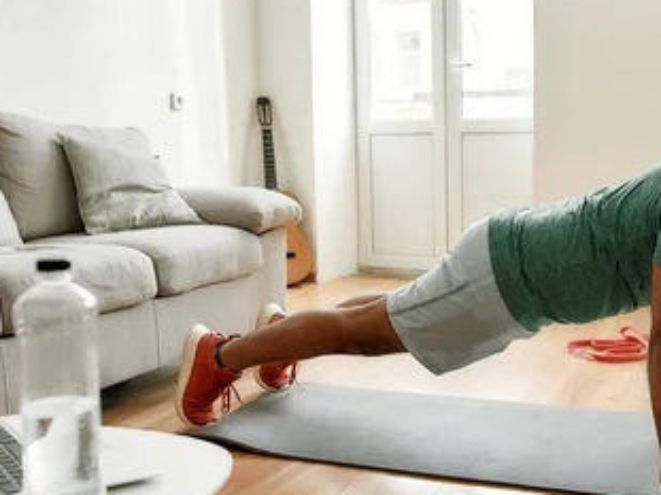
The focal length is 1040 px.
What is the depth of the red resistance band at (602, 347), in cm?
346.5
